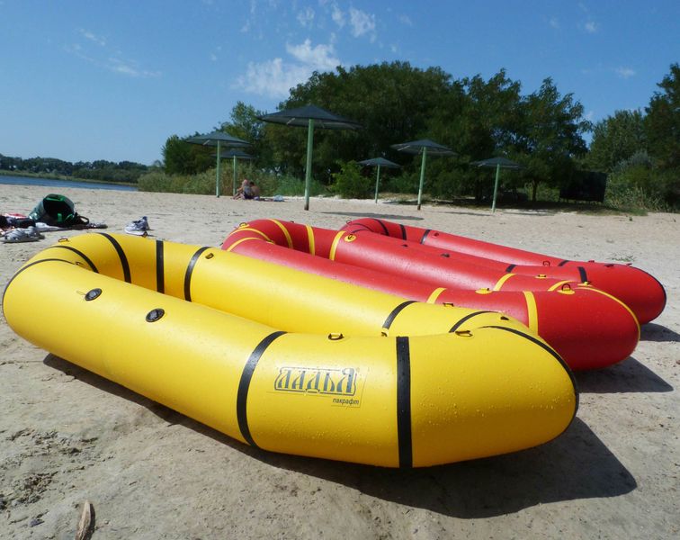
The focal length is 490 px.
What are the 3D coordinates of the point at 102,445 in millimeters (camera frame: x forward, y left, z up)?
(2084, 1004, -739)

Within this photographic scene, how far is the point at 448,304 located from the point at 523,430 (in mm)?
888

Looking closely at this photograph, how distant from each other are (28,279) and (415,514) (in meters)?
2.39

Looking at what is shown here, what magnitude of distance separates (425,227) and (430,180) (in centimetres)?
1240

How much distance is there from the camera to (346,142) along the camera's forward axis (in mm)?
27750

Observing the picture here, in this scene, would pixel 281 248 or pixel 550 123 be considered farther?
pixel 550 123

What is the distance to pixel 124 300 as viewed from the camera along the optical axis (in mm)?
2477

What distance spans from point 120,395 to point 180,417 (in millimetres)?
383

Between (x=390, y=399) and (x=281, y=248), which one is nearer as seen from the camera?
(x=390, y=399)

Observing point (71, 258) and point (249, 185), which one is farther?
point (249, 185)

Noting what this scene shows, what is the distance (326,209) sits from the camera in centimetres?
1431

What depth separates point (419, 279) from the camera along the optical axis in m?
3.84

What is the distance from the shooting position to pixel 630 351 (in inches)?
115

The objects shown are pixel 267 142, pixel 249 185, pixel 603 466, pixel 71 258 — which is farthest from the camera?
pixel 267 142

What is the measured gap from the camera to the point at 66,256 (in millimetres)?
3045

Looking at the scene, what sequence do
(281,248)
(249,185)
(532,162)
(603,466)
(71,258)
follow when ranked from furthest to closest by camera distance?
(532,162) > (249,185) > (281,248) > (71,258) > (603,466)

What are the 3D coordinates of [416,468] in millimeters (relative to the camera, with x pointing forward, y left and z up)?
(2086, -321, -838)

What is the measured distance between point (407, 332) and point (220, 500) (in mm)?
1127

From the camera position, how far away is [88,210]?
9.02 metres

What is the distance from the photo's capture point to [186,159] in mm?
38344

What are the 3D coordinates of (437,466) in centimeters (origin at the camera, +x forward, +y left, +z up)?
(210, -42, -84)

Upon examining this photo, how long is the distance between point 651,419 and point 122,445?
2.61m

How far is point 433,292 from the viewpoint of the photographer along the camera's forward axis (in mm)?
3143
